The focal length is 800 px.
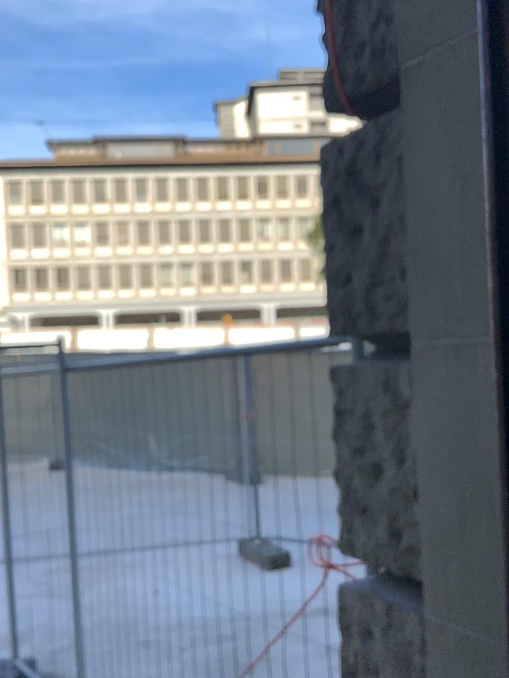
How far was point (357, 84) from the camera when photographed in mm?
1709

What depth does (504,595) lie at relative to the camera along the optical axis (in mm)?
999

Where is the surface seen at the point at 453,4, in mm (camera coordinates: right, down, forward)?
(335, -565, 1346)

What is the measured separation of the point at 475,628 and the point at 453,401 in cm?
39

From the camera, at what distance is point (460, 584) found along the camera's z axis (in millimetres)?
1381

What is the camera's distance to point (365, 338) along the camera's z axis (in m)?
1.71

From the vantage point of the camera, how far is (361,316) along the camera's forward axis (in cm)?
172

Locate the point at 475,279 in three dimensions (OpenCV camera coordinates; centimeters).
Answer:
(37, -10, 132)

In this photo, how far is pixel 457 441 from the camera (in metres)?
1.38

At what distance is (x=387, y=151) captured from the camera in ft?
5.02

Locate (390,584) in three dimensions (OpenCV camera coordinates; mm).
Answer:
(287, 520, 1661)

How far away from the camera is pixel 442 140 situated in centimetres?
139

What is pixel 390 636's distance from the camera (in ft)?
5.38

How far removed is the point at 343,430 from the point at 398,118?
705mm
